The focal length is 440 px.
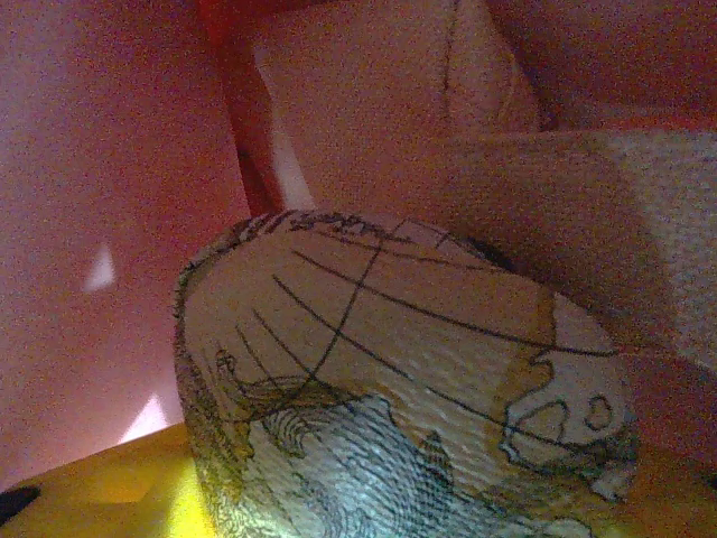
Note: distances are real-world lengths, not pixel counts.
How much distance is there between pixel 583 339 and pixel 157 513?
62mm

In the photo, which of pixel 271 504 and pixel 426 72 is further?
pixel 426 72

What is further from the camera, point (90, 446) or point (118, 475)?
point (90, 446)

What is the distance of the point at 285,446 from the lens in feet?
0.190

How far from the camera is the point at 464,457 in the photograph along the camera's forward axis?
0.176ft

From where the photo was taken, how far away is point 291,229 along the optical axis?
0.065m

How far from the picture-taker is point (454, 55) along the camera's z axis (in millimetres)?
87

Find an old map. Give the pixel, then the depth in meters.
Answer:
(403,405), 0.055 meters

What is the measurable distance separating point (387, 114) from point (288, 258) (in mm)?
50

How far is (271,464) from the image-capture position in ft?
0.193

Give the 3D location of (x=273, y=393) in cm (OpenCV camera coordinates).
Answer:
(-1.1, 1.6, 5.9)

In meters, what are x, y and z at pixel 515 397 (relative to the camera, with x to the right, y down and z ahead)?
(0.019, 0.015, 0.054)

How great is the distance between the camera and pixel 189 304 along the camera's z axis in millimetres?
66

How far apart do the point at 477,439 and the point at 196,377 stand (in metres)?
0.039

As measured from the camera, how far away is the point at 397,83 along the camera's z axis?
3.68 inches

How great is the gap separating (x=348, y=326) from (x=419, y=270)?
0.012 meters

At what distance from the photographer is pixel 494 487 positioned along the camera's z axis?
2.11 inches

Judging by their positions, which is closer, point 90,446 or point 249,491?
point 249,491
